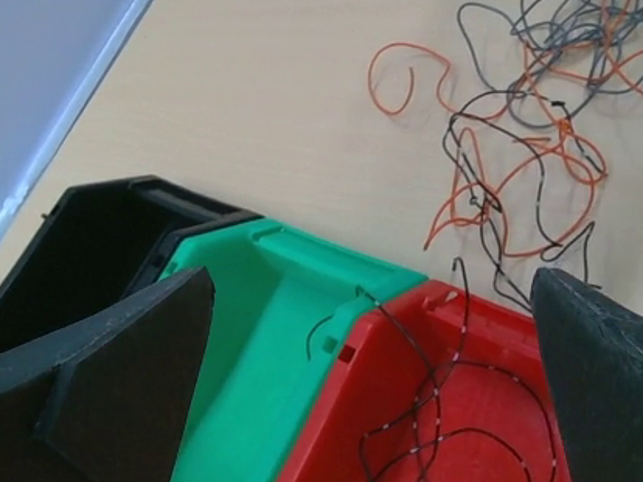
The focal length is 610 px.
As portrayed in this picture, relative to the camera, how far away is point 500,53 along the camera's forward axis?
39.3 cm

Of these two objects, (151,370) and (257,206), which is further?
(257,206)

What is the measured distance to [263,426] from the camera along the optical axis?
13.97 inches

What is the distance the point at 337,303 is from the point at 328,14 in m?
0.261

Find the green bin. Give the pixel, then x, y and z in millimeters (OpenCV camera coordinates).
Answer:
[274,359], at (-27, 70, 370)

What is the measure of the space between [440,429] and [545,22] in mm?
271

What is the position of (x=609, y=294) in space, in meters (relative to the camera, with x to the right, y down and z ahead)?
(0.146, 0.027, 0.294)

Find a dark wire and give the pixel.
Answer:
(437,453)

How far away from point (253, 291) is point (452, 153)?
0.492 feet

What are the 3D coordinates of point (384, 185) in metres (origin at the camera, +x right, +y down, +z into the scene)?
(0.041, -0.036, 0.392)

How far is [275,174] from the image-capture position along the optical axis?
0.442 metres

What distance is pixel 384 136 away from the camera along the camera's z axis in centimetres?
41.1

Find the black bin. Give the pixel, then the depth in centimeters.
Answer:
(64, 258), 41.8 centimeters

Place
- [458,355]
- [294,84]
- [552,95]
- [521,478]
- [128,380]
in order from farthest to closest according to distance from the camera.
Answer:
[294,84]
[552,95]
[458,355]
[521,478]
[128,380]

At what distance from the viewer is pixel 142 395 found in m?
0.117

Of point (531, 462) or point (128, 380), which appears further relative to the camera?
point (531, 462)

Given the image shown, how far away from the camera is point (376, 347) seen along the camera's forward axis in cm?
26.6

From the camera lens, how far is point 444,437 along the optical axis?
0.301 m

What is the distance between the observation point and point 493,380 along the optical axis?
30.1cm

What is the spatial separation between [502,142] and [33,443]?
328 millimetres
